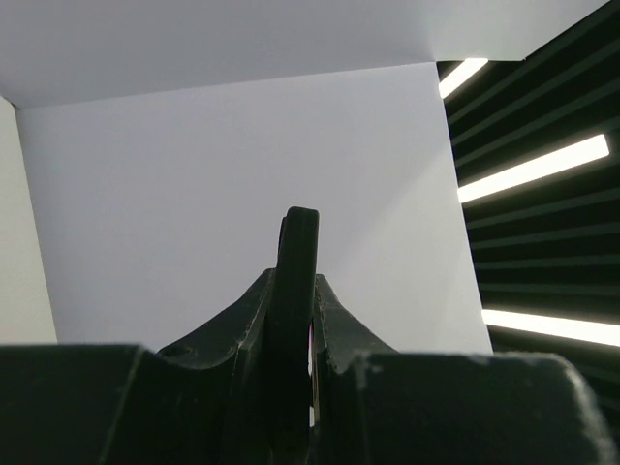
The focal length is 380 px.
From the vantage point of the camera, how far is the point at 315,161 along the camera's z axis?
87.5 cm

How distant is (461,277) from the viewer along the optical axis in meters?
0.958

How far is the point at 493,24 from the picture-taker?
829 millimetres

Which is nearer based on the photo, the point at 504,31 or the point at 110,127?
the point at 110,127

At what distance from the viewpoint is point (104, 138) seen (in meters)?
0.763

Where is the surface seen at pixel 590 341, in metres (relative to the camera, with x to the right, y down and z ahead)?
(1.505, 0.558, 2.005)

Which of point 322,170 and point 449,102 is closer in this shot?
point 322,170

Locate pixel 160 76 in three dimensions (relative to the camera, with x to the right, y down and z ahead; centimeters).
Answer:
(-29.0, -31.5, 74.2)

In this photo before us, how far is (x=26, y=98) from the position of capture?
0.706m

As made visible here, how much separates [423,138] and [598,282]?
5.481ft

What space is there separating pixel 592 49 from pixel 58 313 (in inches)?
91.90

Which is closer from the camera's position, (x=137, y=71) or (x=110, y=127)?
(x=137, y=71)

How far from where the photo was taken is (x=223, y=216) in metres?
0.803

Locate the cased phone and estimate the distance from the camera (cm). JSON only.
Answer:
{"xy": [298, 242], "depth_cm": 11.4}

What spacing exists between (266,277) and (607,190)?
88.28 inches

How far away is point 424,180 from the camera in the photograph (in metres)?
0.947

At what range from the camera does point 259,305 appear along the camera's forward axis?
0.106 meters

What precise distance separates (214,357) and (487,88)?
274.4 cm
